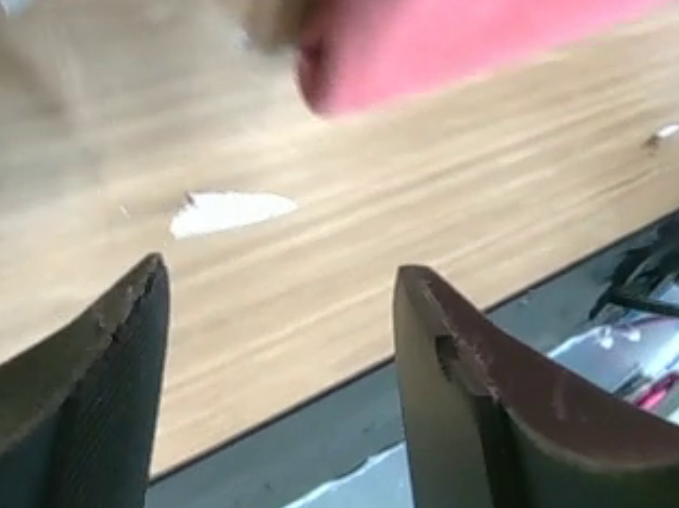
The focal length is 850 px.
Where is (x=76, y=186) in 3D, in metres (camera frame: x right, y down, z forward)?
(-0.048, -0.012, 0.153)

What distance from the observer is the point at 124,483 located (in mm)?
106

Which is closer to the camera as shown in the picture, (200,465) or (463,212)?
(463,212)

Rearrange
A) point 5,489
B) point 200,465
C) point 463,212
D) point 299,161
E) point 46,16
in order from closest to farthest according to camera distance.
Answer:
point 5,489, point 46,16, point 299,161, point 463,212, point 200,465

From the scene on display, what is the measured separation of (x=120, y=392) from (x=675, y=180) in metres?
0.376

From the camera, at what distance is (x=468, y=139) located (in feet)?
0.788

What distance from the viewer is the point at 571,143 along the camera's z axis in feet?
0.959

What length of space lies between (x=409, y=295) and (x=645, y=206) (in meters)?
0.330

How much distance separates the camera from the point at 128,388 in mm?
107

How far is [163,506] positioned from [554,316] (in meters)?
0.244

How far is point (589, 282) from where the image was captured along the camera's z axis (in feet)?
1.529

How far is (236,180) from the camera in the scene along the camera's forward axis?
0.184 metres

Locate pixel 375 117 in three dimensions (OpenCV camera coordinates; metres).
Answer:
(0.008, -0.032, 0.199)

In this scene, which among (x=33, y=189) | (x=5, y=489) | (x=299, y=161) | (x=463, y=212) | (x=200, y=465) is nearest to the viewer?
(x=5, y=489)

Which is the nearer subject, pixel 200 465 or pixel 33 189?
pixel 33 189

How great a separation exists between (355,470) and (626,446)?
39.5 cm

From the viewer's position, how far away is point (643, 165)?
367 mm

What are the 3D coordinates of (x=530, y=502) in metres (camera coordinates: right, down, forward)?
(0.015, 0.019, 0.068)

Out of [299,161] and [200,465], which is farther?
[200,465]

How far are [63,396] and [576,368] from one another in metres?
0.570

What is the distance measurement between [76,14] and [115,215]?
5.3cm

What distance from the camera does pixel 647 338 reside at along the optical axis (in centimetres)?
69.9

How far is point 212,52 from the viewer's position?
147mm
